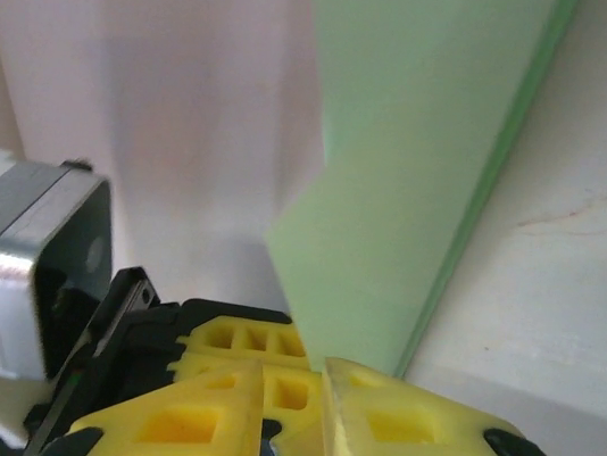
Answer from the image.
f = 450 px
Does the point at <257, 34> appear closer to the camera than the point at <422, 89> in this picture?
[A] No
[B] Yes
A
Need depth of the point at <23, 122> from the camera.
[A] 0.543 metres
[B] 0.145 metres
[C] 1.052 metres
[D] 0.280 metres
A
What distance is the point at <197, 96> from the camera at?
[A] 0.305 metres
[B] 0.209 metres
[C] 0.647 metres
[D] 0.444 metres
B
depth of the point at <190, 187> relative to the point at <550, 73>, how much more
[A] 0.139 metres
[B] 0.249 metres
A
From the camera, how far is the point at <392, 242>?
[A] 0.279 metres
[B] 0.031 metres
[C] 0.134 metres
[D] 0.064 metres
C
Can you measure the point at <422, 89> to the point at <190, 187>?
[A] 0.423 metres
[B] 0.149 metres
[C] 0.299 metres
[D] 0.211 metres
B
